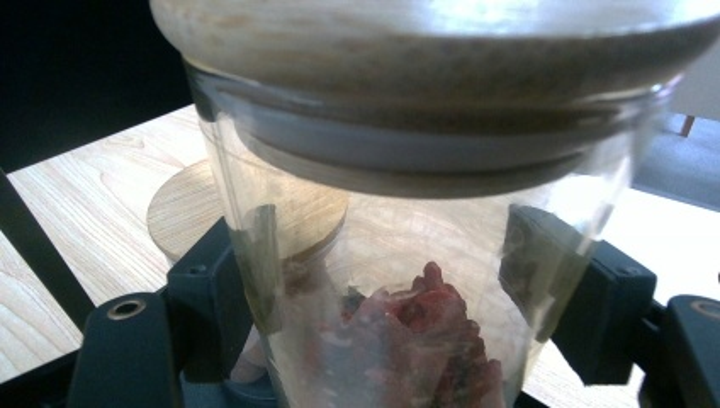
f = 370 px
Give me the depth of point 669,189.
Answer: ~137 centimeters
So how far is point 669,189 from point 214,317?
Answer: ~176 centimeters
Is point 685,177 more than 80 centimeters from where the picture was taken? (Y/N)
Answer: Y
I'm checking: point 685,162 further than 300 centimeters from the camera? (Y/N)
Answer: N
